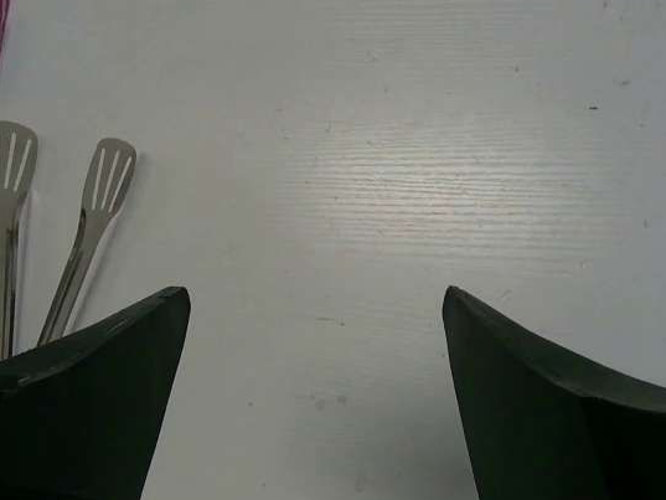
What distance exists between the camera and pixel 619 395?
0.07m

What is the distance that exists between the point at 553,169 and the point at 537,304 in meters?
0.08

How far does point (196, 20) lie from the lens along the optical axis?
1.221 feet

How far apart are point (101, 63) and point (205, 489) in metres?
0.34

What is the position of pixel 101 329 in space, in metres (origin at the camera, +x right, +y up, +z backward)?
(-0.051, -0.017, -0.106)

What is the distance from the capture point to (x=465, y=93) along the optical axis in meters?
0.31

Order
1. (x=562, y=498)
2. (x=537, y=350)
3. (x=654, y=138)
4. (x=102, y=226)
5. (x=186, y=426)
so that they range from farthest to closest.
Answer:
(x=102, y=226) > (x=186, y=426) > (x=654, y=138) > (x=537, y=350) > (x=562, y=498)

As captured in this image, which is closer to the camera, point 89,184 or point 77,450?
point 77,450

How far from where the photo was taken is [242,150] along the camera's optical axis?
1.153ft

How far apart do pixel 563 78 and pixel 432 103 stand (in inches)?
3.12

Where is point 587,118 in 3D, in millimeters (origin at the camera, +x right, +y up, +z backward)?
(151, 78, -284)

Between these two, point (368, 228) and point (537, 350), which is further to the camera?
point (368, 228)

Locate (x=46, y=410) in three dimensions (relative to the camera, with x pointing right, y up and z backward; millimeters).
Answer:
(-46, -26, -78)

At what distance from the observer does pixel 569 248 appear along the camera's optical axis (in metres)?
0.28

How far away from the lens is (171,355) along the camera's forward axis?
0.452 feet

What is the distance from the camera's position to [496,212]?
296 mm

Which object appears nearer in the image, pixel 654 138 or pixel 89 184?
pixel 654 138

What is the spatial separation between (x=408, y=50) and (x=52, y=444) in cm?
30.7

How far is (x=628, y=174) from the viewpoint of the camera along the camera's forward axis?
0.905ft

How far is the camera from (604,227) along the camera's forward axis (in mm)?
277

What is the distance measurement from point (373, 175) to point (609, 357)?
17.7 centimetres

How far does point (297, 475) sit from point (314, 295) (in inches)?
4.68

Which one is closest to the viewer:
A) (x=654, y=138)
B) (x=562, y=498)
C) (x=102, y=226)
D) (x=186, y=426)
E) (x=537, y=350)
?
(x=562, y=498)
